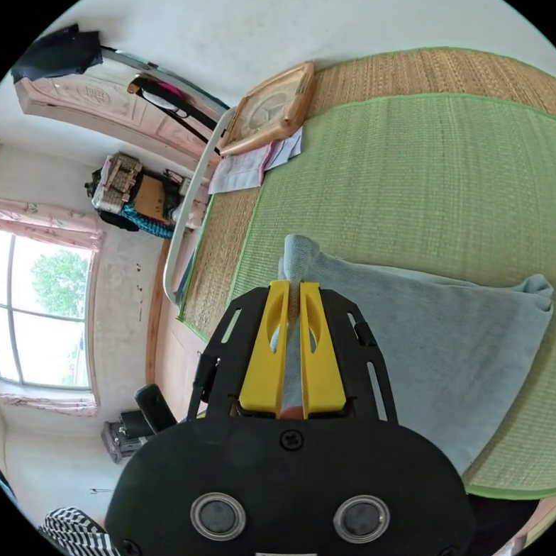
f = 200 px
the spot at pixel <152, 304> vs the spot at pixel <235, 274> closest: the spot at pixel <235, 274>
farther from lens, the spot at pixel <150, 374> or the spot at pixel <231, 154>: the spot at pixel <150, 374>
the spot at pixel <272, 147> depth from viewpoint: 66 cm
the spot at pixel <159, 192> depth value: 227 cm
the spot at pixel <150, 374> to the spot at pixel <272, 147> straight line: 438 cm
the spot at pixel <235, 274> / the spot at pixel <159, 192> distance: 242 cm
